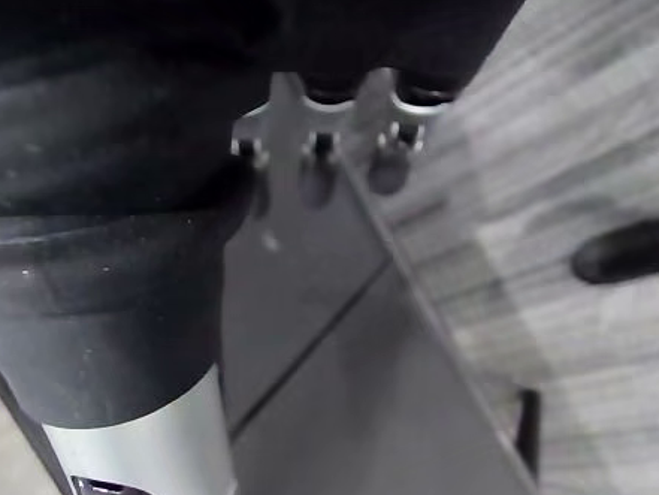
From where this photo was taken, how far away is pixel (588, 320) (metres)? 0.62 m.
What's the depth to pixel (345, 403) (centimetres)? Around 32 cm.
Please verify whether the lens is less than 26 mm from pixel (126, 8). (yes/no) No
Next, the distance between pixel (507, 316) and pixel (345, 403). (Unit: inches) Close to 16 in.
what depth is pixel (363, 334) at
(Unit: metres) The depth is 0.36 m.
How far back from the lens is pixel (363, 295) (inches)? Roughly 15 in from the viewpoint.
